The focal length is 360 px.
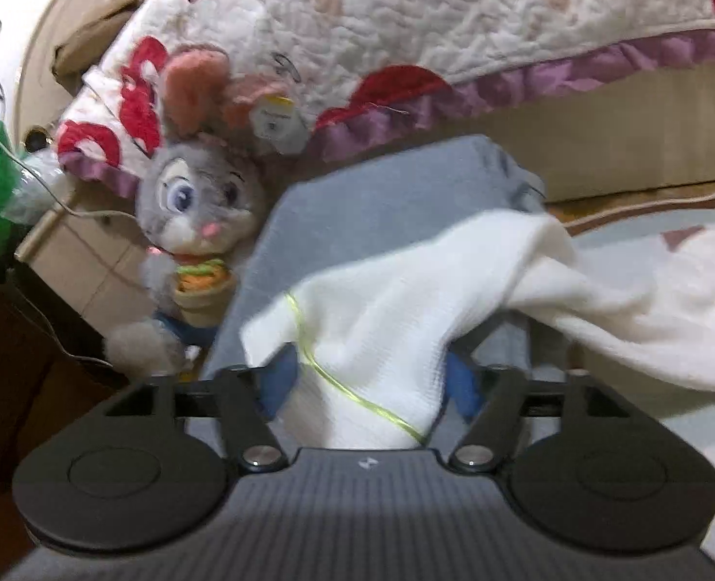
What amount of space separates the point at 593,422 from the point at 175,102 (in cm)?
50.8

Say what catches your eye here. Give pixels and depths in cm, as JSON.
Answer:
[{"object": "plush rabbit", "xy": [196, 208], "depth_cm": 45.2}, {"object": "quilt", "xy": [410, 24], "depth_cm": 32.2}]

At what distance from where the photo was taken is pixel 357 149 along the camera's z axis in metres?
0.463

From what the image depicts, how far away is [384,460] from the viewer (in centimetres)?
6.2

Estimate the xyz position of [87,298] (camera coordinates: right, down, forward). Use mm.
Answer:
(-476, 22, 512)

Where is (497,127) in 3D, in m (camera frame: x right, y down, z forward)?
(0.176, -0.203, 0.397)

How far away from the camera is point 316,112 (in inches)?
17.56

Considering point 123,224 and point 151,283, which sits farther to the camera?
point 123,224

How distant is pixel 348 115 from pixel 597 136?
32.8cm

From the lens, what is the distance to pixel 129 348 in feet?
1.357

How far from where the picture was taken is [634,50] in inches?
9.32

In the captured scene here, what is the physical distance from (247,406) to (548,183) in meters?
0.489

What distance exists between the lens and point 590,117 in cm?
33.7

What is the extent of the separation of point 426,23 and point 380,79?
0.310ft

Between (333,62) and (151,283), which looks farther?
(151,283)

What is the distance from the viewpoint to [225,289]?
45.8 cm

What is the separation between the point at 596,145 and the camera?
14.31 inches

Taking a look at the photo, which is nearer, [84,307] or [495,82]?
[495,82]
